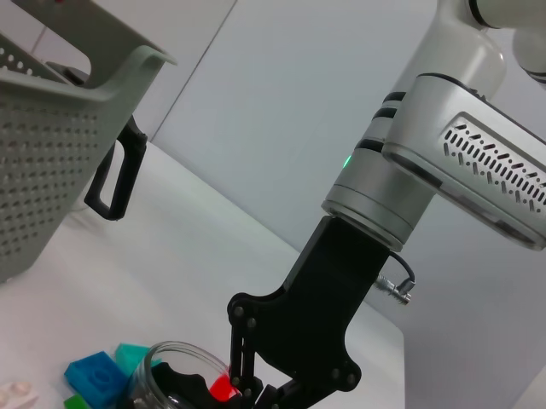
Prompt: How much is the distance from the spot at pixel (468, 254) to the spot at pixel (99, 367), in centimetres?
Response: ~68.9cm

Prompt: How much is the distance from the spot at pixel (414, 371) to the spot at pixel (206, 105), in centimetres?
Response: ~60.3cm

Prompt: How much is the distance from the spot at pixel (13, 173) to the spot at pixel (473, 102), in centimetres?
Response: ~24.8cm

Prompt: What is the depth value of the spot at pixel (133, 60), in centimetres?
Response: ~30.7cm

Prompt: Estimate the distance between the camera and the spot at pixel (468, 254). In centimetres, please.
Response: ~86.2cm

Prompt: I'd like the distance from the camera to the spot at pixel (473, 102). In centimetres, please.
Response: ~28.1cm

